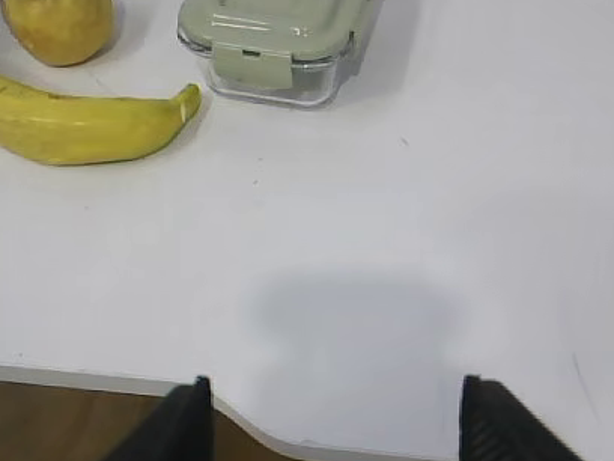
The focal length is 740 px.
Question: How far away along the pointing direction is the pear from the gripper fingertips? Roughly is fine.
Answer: 38 centimetres

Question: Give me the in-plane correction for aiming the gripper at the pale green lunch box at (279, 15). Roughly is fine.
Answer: 2 centimetres left and 3 centimetres up

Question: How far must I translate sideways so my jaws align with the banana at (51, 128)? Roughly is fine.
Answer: 15 centimetres left

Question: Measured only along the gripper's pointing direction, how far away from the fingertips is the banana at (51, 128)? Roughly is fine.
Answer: 31 centimetres

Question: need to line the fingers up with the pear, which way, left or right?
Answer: Left

